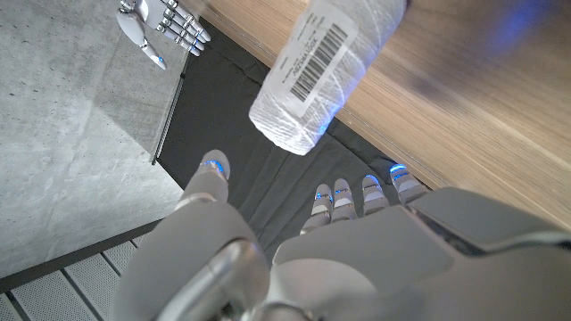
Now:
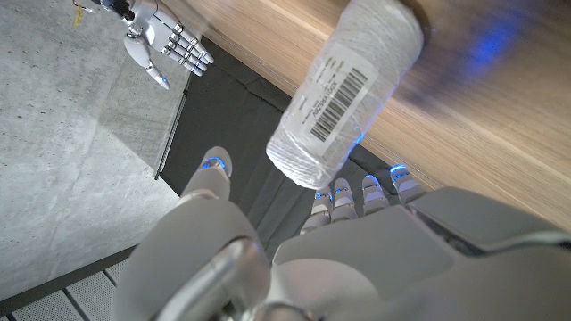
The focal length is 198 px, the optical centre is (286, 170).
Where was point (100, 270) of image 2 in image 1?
[98, 252]
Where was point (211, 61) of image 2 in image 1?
[207, 39]
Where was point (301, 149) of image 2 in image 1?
[281, 109]
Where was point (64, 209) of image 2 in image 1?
[60, 191]
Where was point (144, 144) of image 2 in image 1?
[141, 128]
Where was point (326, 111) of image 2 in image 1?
[306, 69]
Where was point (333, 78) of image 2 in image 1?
[313, 34]
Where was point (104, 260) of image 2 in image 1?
[102, 243]
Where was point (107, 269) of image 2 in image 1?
[105, 252]
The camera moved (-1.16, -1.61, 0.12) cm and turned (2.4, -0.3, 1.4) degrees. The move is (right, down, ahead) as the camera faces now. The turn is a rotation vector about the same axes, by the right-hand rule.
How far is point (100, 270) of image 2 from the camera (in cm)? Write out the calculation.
Same point in image 1: (98, 252)
Lens distortion: small, but non-square pixels can throw off triangulation
Depth ≈ 133.2 cm
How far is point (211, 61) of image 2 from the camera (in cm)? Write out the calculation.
Same point in image 1: (207, 39)
Lens distortion: small, but non-square pixels can throw off triangulation
Depth ≈ 52.6 cm
